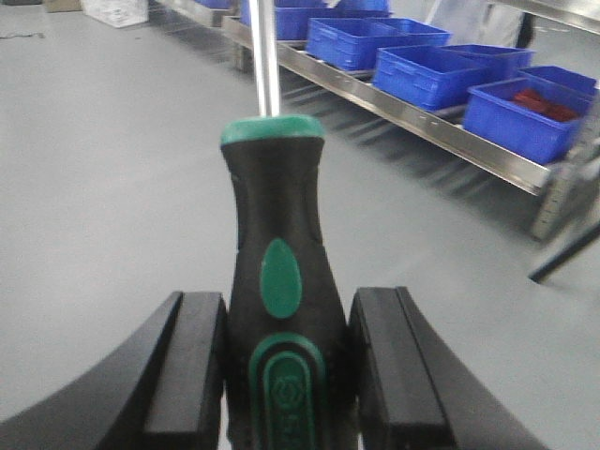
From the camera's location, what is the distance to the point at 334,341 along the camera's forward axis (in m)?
0.106

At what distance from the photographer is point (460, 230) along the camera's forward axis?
1843mm

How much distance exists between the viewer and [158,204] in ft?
6.049

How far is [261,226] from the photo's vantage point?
112 millimetres

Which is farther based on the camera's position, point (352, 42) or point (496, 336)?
point (352, 42)

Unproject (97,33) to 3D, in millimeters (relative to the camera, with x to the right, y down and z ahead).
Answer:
(-1352, -1208, 3286)

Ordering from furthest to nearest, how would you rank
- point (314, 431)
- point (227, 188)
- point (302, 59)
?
point (302, 59) → point (227, 188) → point (314, 431)

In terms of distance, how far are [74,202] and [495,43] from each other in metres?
2.535

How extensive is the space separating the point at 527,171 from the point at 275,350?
170.4cm

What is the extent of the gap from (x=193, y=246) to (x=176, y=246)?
2.35 inches

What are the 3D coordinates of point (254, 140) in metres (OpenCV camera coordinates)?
(-0.008, -0.015, 0.109)

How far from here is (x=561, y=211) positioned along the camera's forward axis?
172.9 cm

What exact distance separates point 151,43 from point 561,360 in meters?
2.971

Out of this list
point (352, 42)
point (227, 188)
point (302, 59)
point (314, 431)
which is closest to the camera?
point (314, 431)

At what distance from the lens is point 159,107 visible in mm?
2490

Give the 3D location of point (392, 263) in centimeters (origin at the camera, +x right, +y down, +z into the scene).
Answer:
(37.1, 21.3, 167.0)

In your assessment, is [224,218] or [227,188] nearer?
[224,218]

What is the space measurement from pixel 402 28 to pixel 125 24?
2011mm

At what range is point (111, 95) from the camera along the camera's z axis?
2563 millimetres

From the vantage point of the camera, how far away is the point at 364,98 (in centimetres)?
202.4

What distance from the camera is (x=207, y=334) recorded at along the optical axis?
99 mm

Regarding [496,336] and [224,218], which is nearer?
[496,336]

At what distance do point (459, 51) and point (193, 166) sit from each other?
1.365m
